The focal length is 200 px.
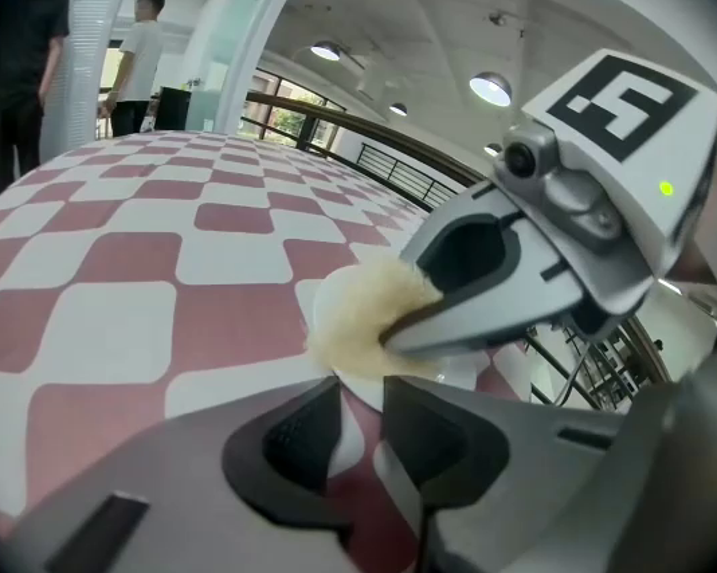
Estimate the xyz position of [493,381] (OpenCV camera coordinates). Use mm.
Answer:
(134, 96, 169)

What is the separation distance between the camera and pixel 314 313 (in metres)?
0.148

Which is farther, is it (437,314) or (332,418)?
(437,314)

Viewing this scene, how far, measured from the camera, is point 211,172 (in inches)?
9.86

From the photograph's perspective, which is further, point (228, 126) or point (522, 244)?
point (228, 126)

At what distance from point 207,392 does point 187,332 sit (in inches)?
1.53

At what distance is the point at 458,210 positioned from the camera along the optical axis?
0.123m

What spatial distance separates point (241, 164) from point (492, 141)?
15.771ft

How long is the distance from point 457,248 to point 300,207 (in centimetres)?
23.2

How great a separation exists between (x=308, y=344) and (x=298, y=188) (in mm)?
309

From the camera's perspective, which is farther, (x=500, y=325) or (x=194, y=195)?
(x=194, y=195)

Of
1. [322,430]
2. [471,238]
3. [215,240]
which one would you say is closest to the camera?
[322,430]

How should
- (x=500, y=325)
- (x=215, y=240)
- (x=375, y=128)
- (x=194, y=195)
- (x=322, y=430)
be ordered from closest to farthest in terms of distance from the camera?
1. (x=322, y=430)
2. (x=500, y=325)
3. (x=215, y=240)
4. (x=194, y=195)
5. (x=375, y=128)

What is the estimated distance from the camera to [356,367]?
0.125 m

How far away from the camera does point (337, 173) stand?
0.572m

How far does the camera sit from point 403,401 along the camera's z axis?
6.5 centimetres

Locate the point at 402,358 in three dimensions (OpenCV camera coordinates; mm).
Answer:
(28, 48, 126)

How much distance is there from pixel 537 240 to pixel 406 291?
8.6 cm

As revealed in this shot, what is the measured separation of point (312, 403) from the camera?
6.0cm

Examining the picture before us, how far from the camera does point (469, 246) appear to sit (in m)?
0.130

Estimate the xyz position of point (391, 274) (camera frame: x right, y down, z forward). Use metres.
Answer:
(0.019, -0.007, 0.115)

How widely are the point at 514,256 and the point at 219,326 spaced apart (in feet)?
0.595

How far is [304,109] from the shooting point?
94.2 centimetres
